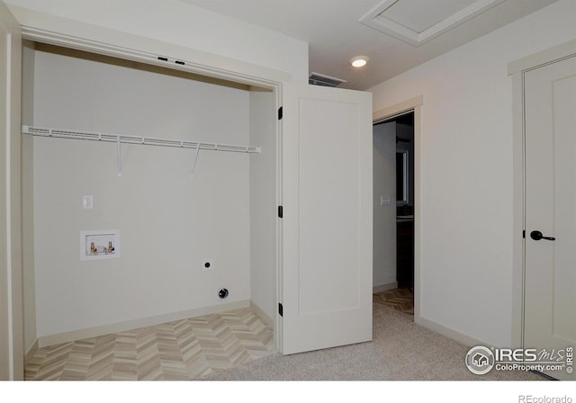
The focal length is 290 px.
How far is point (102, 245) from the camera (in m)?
2.562
